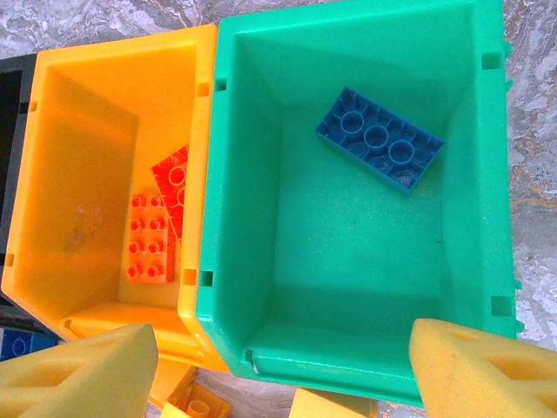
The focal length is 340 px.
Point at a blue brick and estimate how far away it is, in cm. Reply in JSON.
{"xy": [397, 150], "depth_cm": 18.6}
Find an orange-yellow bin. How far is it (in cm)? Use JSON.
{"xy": [118, 104], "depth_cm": 24.3}
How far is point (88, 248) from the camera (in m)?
0.225
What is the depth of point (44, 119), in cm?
19.6
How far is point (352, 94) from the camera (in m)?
0.195
